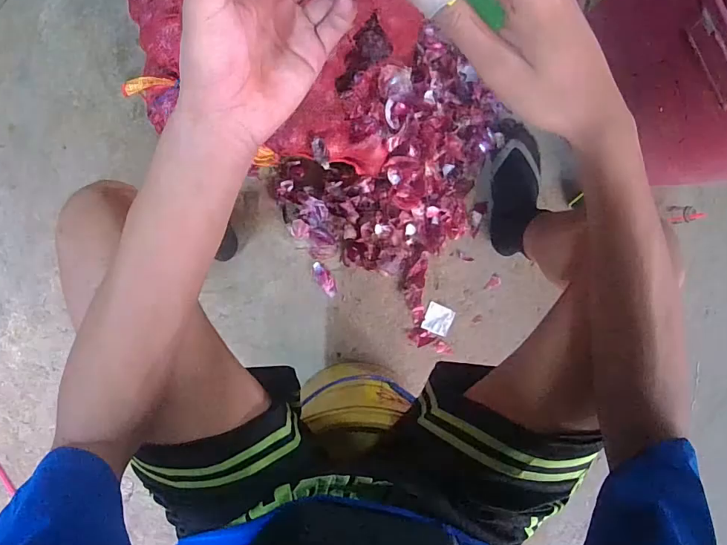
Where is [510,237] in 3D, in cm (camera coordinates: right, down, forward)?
(26.7, -5.8, 79.7)

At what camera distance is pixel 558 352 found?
1.179ft

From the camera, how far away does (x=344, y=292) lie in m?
0.829

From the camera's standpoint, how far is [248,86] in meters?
0.241

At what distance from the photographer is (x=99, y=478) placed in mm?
253

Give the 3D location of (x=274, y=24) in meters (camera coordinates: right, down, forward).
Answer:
(-0.051, -0.157, 0.258)

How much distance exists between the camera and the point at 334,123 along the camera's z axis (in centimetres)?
68.9

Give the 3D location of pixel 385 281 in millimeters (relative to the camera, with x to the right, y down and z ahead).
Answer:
(39, 17, 820)

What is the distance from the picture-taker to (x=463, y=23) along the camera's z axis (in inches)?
8.14

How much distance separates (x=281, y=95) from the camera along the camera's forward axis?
0.851 ft

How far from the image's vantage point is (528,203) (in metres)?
0.764

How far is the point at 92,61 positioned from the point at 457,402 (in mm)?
928

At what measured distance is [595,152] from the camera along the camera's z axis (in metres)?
0.236

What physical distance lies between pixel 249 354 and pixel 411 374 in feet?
1.011
